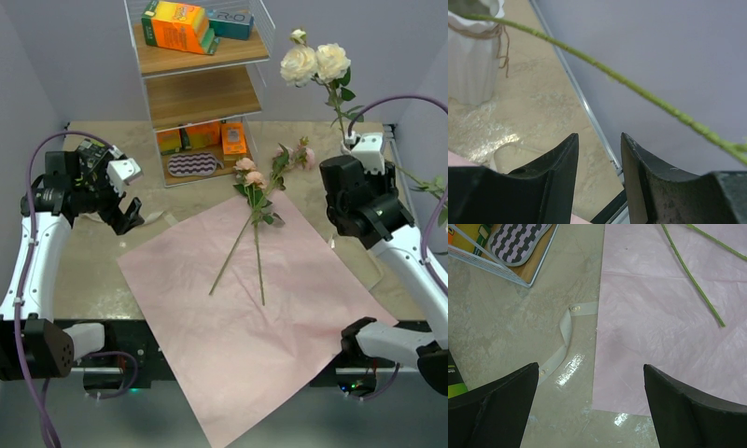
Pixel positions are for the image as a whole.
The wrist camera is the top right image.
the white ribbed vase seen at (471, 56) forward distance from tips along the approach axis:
4.6 in
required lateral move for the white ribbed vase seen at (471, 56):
left
